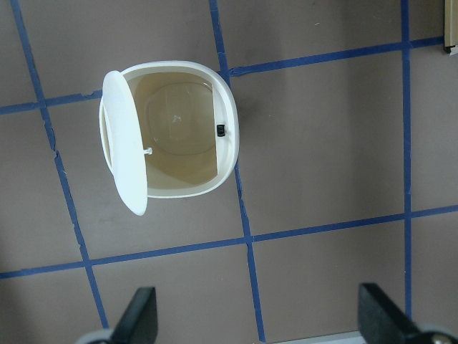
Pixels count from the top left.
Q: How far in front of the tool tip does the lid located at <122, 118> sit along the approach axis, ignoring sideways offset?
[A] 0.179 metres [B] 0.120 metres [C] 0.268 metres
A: [B] 0.120 metres
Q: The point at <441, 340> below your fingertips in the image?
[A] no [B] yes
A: [B] yes
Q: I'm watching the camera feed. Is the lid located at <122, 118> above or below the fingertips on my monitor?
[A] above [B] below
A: [A] above
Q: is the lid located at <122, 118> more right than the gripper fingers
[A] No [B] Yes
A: [A] No
